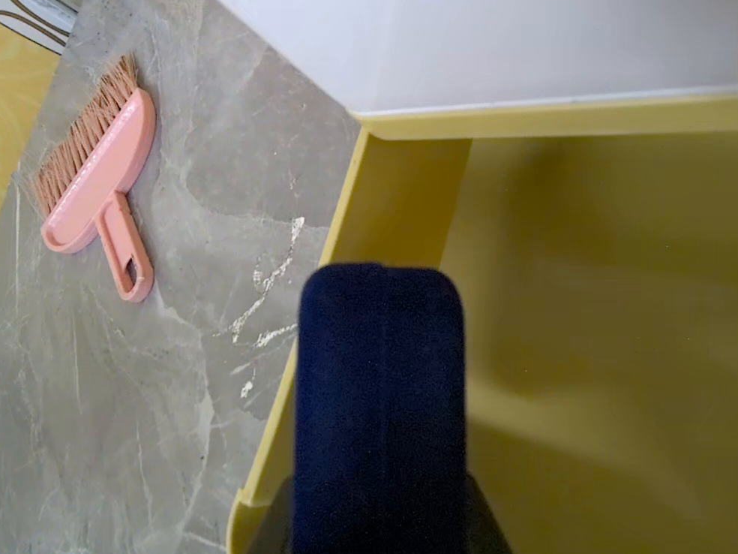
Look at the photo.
The z-distance from the camera to the spot at x=180, y=435 is 23.7 cm.
When the spot at x=25, y=395 and the spot at x=178, y=493 are compared by camera distance, the farther is the spot at x=25, y=395.
Between the spot at x=429, y=527 and the spot at x=274, y=278, the one lying at greater depth is the spot at x=274, y=278.
The distance from the camera to the spot at x=172, y=41 comes out to 34.8 cm.
